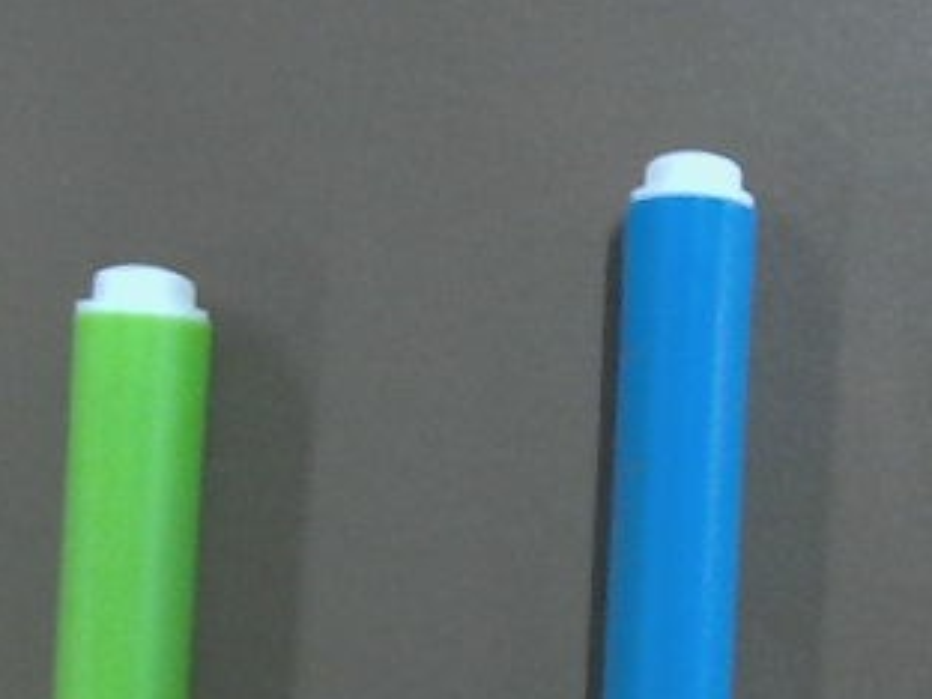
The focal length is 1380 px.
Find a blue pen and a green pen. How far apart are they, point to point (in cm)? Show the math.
Blue pen: pixel (682, 607), depth ~ 16.4 cm
Green pen: pixel (126, 697), depth ~ 16.0 cm
Gap in the image plane ~ 6.6 cm
Depth gap = 16.4 - 16.0 = 0.4 cm
Straight-line distance = sqrt(gap in the image plane**2 + depth gap**2) = sqrt(6.6**2 + 0.4**2) = 6.6 cm
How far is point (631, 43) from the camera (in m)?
0.177
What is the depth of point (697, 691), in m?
0.164
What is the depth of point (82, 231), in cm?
17.6
